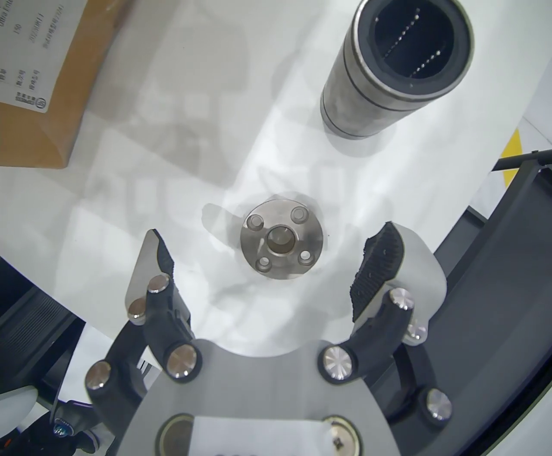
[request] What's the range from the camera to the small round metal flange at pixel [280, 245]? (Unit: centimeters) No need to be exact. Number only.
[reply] 14
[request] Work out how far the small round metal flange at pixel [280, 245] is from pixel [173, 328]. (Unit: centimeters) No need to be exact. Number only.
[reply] 9
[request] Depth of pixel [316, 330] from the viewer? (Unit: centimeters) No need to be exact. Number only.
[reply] 17
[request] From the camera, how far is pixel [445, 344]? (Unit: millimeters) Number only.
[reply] 368
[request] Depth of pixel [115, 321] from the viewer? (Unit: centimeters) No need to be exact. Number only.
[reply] 19
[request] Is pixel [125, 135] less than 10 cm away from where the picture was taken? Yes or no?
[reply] no
